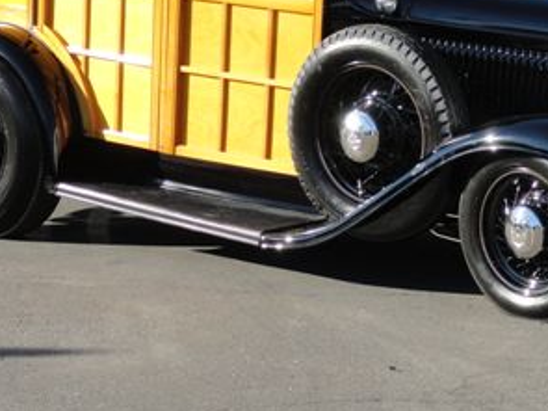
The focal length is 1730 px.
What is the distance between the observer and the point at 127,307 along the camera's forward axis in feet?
23.1

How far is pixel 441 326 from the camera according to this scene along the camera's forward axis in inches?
265

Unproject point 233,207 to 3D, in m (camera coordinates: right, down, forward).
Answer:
(-0.18, 0.01, 7.59)

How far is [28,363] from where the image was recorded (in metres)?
6.30

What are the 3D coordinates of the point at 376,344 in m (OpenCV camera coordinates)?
(0.38, 0.52, 6.49)

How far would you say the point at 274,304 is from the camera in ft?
23.2

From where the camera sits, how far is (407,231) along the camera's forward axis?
698 cm

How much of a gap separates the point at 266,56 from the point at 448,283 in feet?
4.11

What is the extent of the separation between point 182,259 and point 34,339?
139cm

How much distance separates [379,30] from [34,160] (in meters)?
1.88

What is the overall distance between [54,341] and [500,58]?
2.10 meters

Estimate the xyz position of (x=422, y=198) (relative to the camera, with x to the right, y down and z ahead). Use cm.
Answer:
(59, -3, 683)

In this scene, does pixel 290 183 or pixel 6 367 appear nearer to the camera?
pixel 6 367

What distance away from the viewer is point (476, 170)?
674 cm

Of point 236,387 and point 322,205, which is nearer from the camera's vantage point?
point 236,387

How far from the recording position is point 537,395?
5.87 meters

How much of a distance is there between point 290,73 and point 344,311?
3.61 feet

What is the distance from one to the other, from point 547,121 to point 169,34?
192 centimetres

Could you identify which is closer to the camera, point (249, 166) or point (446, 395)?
point (446, 395)

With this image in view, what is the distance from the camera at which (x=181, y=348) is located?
6.48 meters

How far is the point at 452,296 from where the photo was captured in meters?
7.16
